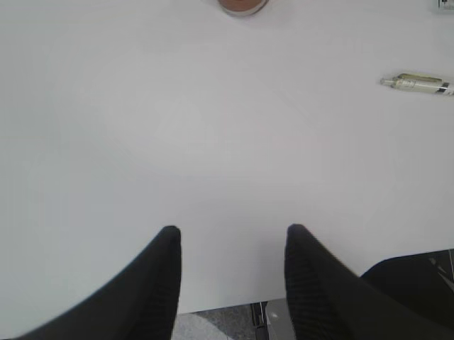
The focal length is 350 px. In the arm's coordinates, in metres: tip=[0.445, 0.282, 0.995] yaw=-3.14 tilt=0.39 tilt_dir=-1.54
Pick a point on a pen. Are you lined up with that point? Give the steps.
Pen: at (418, 84)
Where the gripper would land: (233, 196)
Gap right in the image ≈ 0.177 m
Gap up in the image ≈ 0.112 m
Image right, in the arm's axes = (cos(yaw), sin(yaw)) = (cos(-3.14), sin(-3.14)) = (-1.000, -0.002)
Image up, in the arm's axes = (-sin(yaw), cos(yaw)) = (0.002, -1.000)
Move = gap right * image right + gap up * image up = 0.177 * (-1.000, -0.002) + 0.112 * (0.002, -1.000) = (-0.177, -0.112) m
New position = tip + move = (0.445, 0.282) + (-0.177, -0.112) = (0.268, 0.170) m
Length of the move = sqrt((-0.177)^2 + (-0.112)^2) = 0.209 m
Lined up (within 0.02 m)? 0.209 >= 0.02, so no
